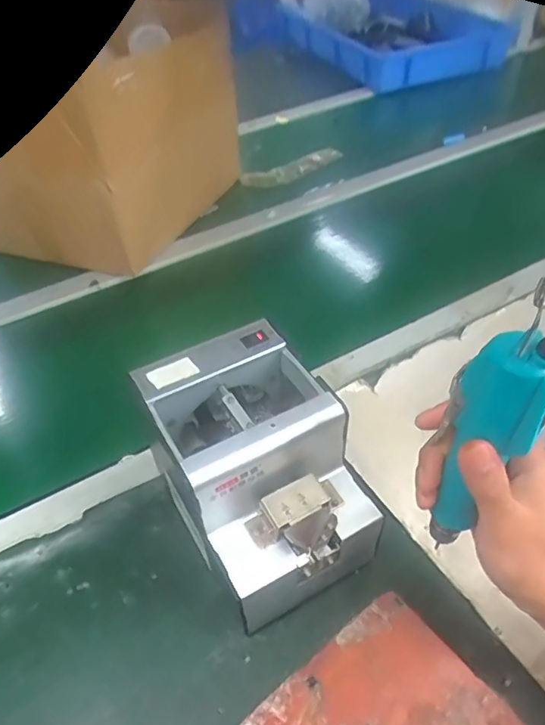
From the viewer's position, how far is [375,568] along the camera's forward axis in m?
0.44

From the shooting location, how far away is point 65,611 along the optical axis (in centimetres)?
42.5

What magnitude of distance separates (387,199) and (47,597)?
3.143 feet

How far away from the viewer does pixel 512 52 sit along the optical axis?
4.601ft

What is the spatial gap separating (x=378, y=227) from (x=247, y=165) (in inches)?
12.79

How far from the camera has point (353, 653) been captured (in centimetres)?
35.8

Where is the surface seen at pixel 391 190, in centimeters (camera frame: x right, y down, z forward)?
(23.6, -33.9, 108.1)

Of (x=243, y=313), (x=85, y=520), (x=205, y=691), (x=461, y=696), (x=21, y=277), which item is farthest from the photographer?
(x=243, y=313)

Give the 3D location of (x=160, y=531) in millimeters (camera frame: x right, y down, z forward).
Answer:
(-100, 152, 469)

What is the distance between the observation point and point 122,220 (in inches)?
28.95

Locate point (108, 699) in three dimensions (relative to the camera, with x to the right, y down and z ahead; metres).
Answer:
(-0.121, 0.250, 0.378)

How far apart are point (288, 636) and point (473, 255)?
2.860 ft

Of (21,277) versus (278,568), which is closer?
(278,568)

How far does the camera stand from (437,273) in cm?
119.7

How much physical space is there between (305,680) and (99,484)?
27.5cm

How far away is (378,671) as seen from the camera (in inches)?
13.74

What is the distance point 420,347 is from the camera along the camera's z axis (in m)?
0.62

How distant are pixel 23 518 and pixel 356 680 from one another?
1.102 feet

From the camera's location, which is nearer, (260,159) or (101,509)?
(101,509)

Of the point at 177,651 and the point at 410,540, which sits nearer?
the point at 177,651

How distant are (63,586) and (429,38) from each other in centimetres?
167.1

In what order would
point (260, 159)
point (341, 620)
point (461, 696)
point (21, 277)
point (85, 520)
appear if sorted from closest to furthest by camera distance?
point (461, 696)
point (341, 620)
point (85, 520)
point (21, 277)
point (260, 159)

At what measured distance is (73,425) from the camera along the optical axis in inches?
31.75
